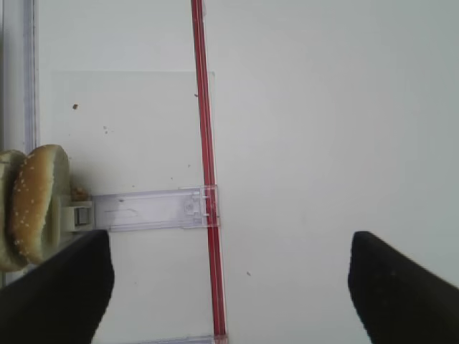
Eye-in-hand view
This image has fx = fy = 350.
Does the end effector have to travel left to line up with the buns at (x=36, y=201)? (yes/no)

yes

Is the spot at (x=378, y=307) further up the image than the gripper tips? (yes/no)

no

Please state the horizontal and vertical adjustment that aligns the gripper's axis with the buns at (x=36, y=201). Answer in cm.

left 13.2 cm; down 4.0 cm

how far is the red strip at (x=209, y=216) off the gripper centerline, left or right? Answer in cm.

left 2.0 cm

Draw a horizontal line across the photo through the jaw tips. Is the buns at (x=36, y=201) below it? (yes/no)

no

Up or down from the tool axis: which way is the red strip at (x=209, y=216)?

down

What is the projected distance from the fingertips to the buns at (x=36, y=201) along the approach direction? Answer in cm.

11.6 cm

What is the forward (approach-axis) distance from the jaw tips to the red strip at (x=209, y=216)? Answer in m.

0.187 m

